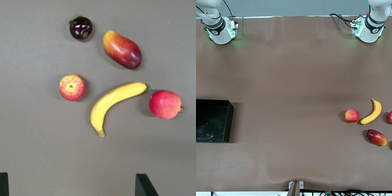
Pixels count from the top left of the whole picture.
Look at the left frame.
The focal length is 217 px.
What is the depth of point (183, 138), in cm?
60.5
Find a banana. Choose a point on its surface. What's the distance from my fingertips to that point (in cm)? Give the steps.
Where the fingertips would meet: at (71, 184), depth ≈ 16.4 cm
Banana: at (120, 98), depth ≈ 57.5 cm
Forward = object depth - fingertip depth = 57.5 - 16.4 = 41.1 cm
Right of the fingertips ≈ 10.3 cm
Down from the fingertips ≈ -7.5 cm
Distance = √(forward² + right² + down²) = √(41.1² + 10.3² + (-7.5)²) = 43.0 cm
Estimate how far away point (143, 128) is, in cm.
61.4
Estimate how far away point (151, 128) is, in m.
0.612
